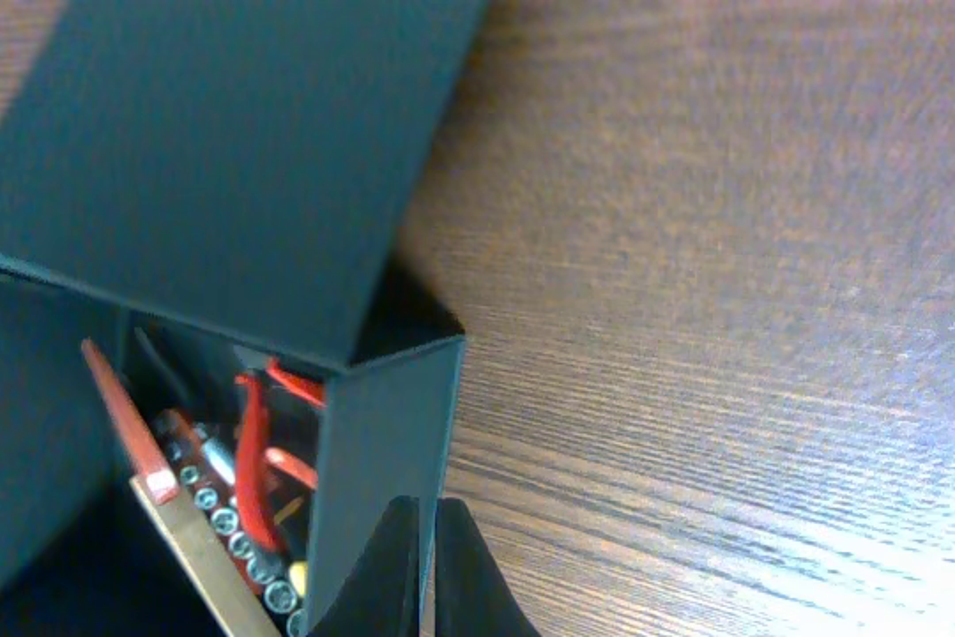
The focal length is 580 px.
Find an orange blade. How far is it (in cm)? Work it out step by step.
Pixel: (135, 434)
Opposite edges: (83, 342), (169, 499)
Apparent size = √((169 - 83)² + (499 - 342)²) = 179 px
Real size ≈ 7.5 cm
Depth = focal length × real size / apparent size = 580 × 7.5 / 179 = 24.3 cm
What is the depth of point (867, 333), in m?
0.16
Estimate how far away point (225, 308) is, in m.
0.16
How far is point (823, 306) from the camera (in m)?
0.17
